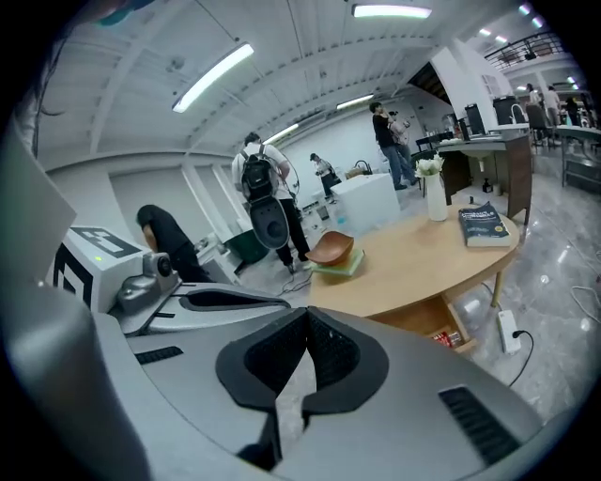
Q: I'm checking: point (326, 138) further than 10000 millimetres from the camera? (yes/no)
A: no
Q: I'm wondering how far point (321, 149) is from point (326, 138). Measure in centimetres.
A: It comes to 41.0 centimetres.
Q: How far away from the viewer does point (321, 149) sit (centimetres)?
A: The camera is 417.3 centimetres from point (321, 149).
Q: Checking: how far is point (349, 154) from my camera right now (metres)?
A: The camera is 4.126 metres from point (349, 154).
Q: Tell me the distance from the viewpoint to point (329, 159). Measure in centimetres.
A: Close to 426.6 centimetres.
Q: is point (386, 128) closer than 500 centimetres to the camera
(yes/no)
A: yes
